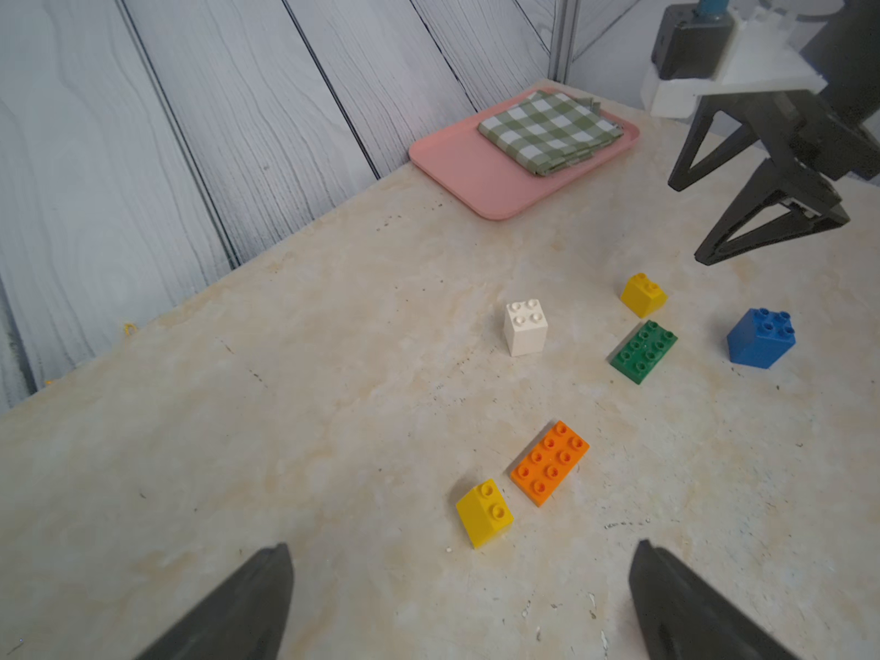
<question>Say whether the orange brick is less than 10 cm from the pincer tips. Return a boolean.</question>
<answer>False</answer>
